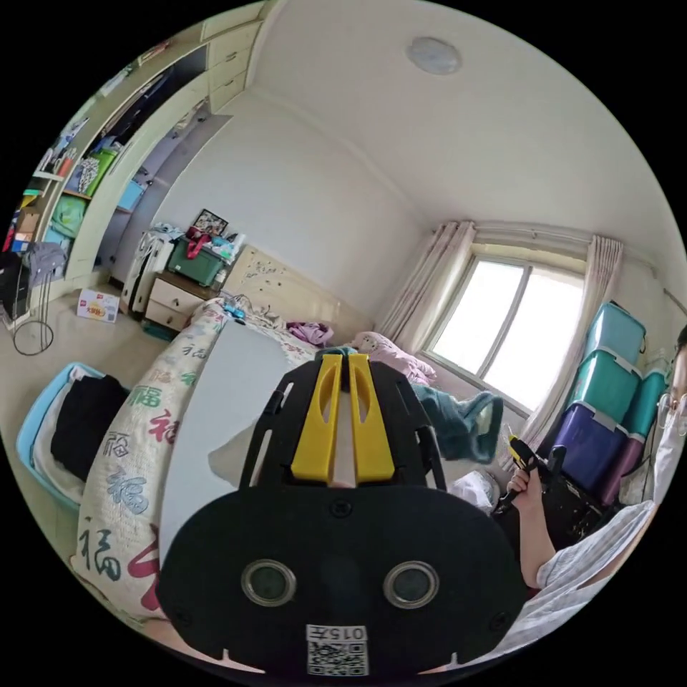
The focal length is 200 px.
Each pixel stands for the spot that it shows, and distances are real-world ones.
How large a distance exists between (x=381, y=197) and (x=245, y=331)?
120.04 inches

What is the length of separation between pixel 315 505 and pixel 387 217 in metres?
3.794

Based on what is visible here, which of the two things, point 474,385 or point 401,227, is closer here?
point 474,385

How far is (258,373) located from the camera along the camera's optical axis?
1.035 m

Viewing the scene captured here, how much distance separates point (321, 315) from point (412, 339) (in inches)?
54.08

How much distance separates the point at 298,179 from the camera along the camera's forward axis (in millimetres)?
2128

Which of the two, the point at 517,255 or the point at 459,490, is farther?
the point at 517,255

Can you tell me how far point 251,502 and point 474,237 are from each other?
3798mm

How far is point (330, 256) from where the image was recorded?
9.199ft

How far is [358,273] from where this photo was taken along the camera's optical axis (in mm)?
3125

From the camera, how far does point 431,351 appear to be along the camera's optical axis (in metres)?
2.792

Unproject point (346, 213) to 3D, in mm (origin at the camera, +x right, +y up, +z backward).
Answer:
(0, 2083, -2647)

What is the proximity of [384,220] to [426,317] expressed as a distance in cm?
184.3

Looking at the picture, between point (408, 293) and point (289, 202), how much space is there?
7.333 feet

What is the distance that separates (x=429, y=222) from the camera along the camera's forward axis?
3208 millimetres

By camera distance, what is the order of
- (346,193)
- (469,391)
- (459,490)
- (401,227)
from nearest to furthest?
(459,490)
(469,391)
(346,193)
(401,227)

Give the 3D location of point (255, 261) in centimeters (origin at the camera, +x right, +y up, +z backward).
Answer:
(-117.6, 113.9, -227.5)

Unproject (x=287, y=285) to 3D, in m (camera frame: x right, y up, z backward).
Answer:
(-0.811, 0.890, -2.589)

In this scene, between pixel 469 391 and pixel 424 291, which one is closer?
pixel 469 391

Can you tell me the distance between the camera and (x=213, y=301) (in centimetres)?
170.1

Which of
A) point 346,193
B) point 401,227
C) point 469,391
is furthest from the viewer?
point 401,227

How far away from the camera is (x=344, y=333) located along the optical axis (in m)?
3.228

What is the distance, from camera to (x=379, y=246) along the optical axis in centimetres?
311.6
